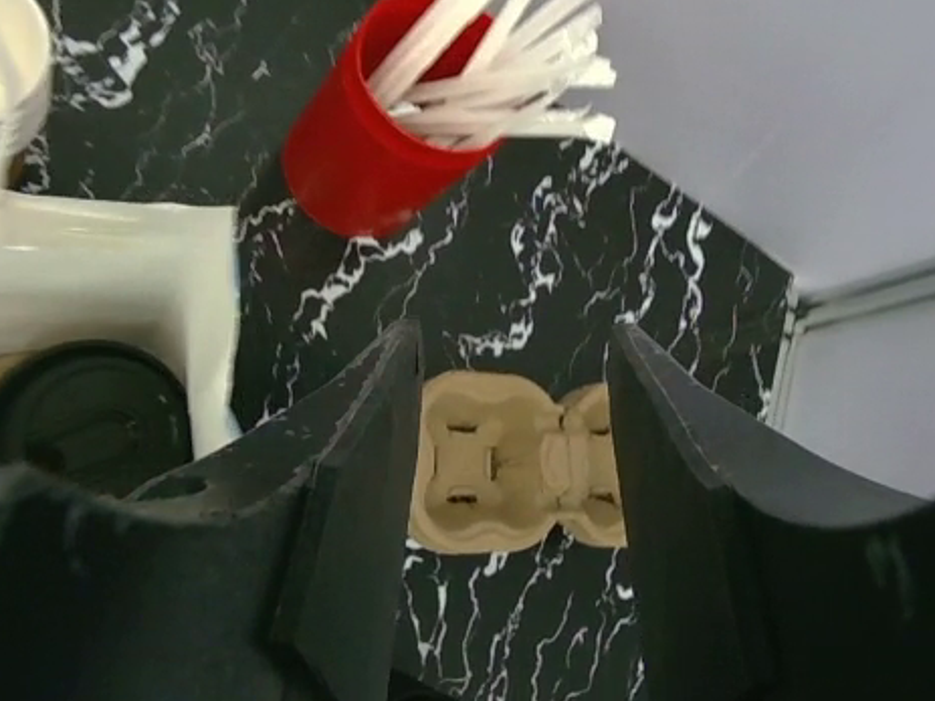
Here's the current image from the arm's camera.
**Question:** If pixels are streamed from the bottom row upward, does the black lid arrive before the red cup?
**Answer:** Yes

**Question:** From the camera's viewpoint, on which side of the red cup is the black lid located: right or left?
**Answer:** Left

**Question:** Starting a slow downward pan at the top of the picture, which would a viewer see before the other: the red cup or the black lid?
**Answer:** The red cup

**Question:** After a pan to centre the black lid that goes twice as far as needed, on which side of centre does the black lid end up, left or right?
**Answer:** Right

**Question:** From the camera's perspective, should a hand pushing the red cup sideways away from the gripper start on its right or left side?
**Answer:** Right

